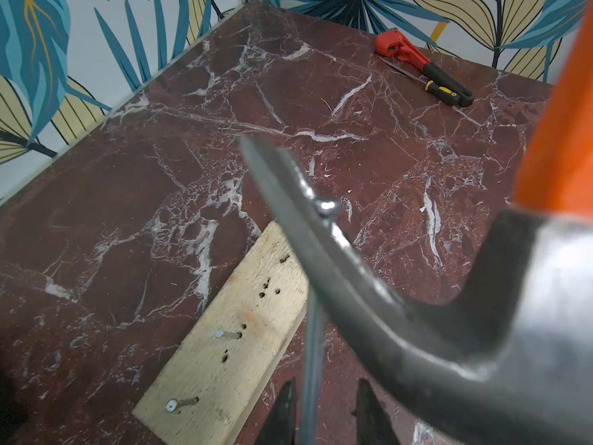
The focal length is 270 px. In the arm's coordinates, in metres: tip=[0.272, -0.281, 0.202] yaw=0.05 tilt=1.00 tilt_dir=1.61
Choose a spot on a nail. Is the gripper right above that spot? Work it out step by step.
Nail: pixel (229, 335)
Where the gripper would land: (324, 389)
Gap right in the image ≈ -0.086 m
Gap up in the image ≈ 0.048 m
Image right, in the arm's axes = (cos(yaw), sin(yaw)) = (cos(0.05), sin(0.05)) = (0.999, 0.050)
Image up, in the arm's axes = (-sin(yaw), cos(yaw)) = (-0.050, 0.999)
Move = gap right * image right + gap up * image up = -0.086 * (0.999, 0.050) + 0.048 * (-0.050, 0.999) = (-0.088, 0.044) m
Target = tip + move = (0.272, -0.281) + (-0.088, 0.044) = (0.184, -0.237) m
Length of the move = sqrt((-0.088)^2 + 0.044^2) = 0.098 m
Lined up (within 0.02 m)? 0.098 >= 0.02, so no
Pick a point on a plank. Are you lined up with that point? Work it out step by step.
Plank: pixel (224, 363)
Where the gripper would land: (324, 389)
Gap right in the image ≈ -0.086 m
Gap up in the image ≈ 0.026 m
Image right, in the arm's axes = (cos(yaw), sin(yaw)) = (cos(0.05), sin(0.05)) = (0.999, 0.050)
Image up, in the arm's axes = (-sin(yaw), cos(yaw)) = (-0.050, 0.999)
Move = gap right * image right + gap up * image up = -0.086 * (0.999, 0.050) + 0.026 * (-0.050, 0.999) = (-0.087, 0.022) m
Target = tip + move = (0.272, -0.281) + (-0.087, 0.022) = (0.185, -0.259) m
Length of the move = sqrt((-0.087)^2 + 0.022^2) = 0.090 m
Lined up (within 0.02 m)? 0.090 >= 0.02, so no
